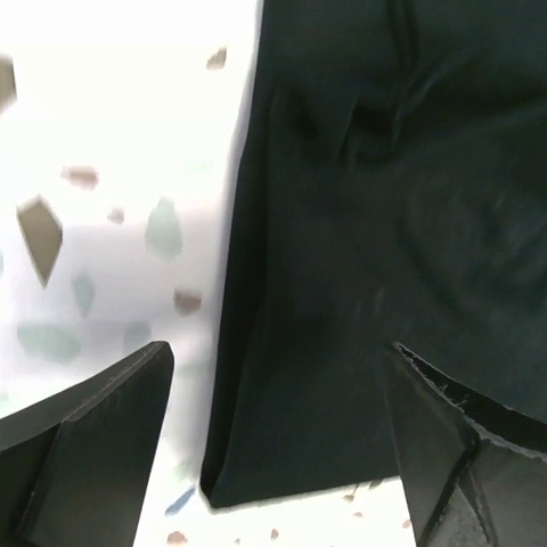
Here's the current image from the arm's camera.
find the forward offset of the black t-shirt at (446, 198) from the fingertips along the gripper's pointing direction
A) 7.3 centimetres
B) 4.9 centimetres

A

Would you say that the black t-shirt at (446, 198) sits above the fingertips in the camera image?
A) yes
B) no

A

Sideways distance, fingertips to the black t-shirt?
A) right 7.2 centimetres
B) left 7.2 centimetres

A

